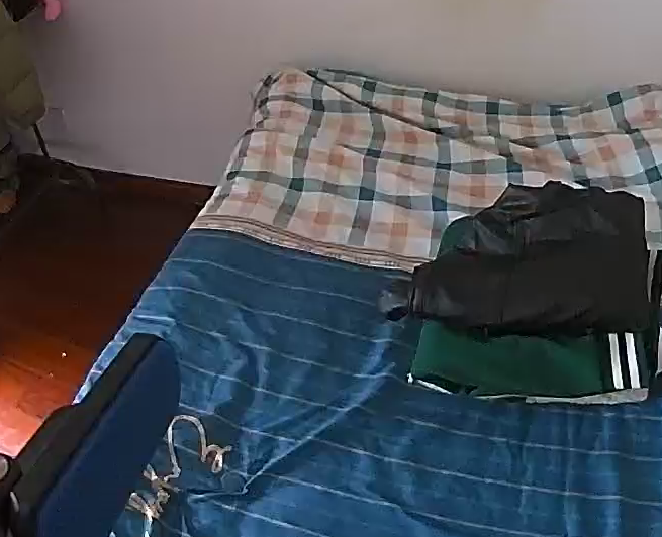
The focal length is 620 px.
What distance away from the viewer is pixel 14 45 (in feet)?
4.549

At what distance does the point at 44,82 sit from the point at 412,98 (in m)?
1.245

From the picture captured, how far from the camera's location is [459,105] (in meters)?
1.263

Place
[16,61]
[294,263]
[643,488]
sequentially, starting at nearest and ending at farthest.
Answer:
[643,488], [294,263], [16,61]

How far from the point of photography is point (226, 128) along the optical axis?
66.04 inches

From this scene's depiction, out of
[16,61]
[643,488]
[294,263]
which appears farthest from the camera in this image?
[16,61]

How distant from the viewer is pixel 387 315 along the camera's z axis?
0.854m

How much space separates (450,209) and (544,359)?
1.334 ft

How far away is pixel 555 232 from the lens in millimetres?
778

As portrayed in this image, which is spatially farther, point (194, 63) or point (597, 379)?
point (194, 63)

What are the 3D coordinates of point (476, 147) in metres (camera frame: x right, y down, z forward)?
(0.280, -0.231, 1.168)

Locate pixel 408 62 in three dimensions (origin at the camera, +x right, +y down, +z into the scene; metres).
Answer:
(0.170, -0.462, 1.341)

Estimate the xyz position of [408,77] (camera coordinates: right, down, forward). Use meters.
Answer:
(0.174, -0.434, 1.369)

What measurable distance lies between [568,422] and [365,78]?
894mm

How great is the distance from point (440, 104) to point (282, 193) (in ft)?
1.325

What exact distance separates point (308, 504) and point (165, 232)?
121.8 cm

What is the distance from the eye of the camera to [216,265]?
3.360 ft

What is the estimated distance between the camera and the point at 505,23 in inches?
47.22

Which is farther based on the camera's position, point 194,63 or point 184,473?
point 194,63

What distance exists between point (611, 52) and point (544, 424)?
0.828 meters

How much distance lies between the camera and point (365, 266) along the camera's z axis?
1.000m

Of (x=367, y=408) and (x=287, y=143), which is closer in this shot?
(x=367, y=408)

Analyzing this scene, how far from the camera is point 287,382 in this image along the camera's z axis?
873 mm
